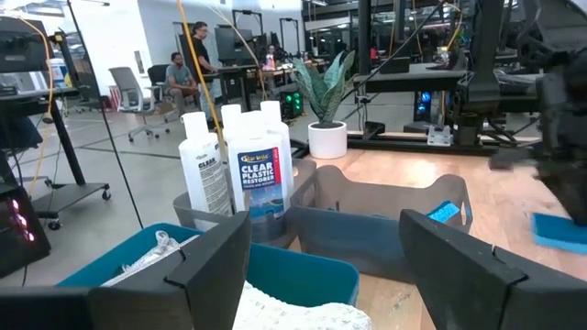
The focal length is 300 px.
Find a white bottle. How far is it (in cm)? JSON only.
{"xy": [255, 154], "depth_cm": 33.9}
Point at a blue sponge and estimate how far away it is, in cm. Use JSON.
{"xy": [557, 233], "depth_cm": 36.4}
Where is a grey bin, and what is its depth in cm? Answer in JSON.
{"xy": [351, 234], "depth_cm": 31.9}
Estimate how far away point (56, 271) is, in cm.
174.0
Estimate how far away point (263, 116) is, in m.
0.34
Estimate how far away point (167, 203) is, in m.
2.48
